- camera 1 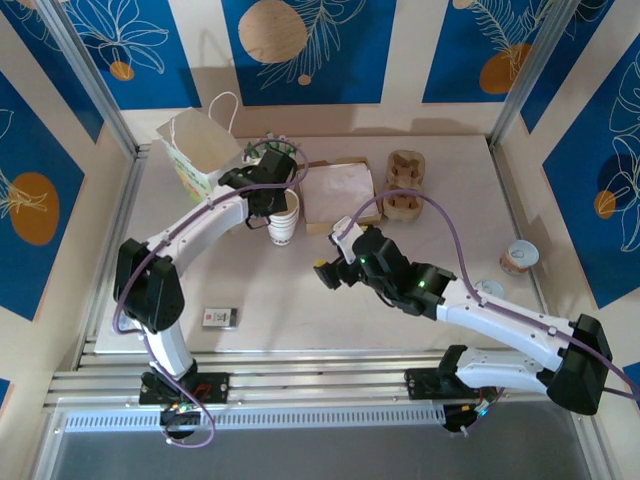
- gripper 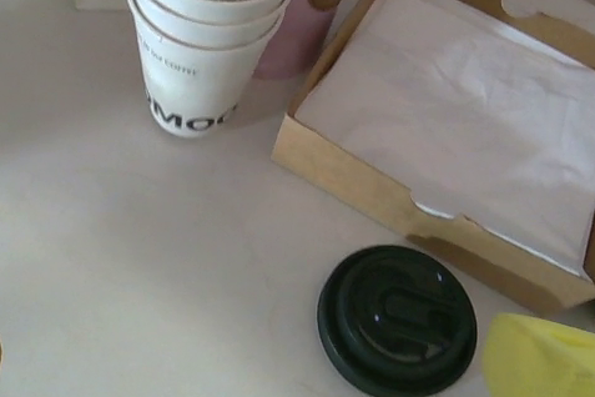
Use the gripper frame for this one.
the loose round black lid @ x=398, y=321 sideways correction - 9 cm to the right
